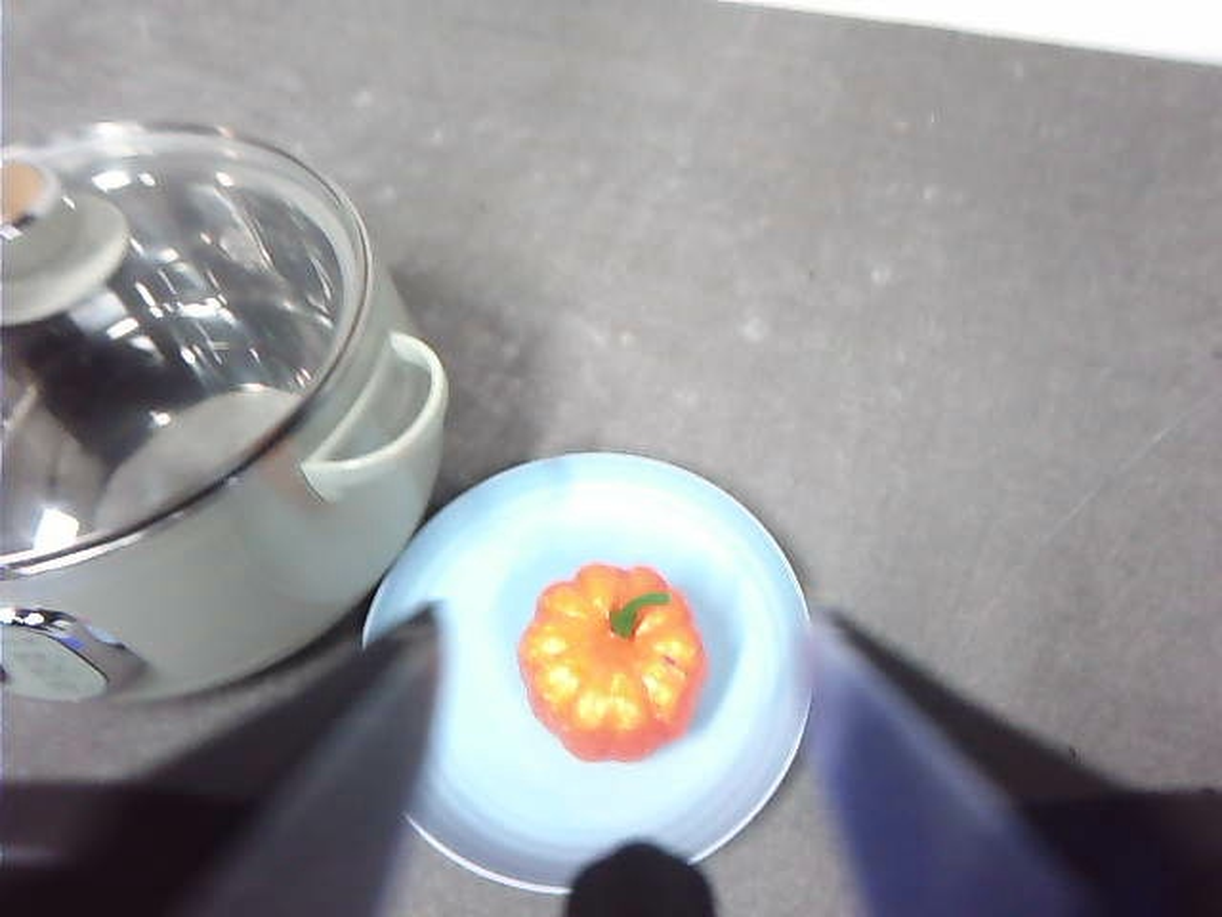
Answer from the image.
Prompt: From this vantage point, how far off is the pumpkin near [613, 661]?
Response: 0.339 m

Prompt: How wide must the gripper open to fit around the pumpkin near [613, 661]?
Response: 0.073 m

